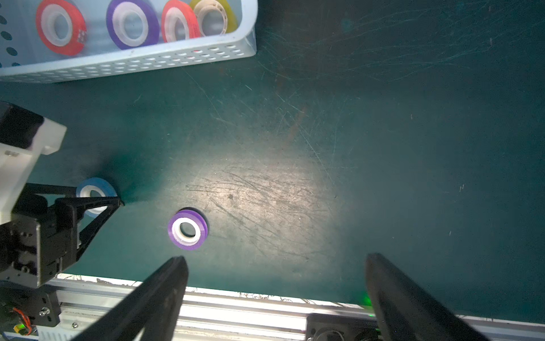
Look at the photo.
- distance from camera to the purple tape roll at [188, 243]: 10.4 in
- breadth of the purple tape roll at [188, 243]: 2.0 in
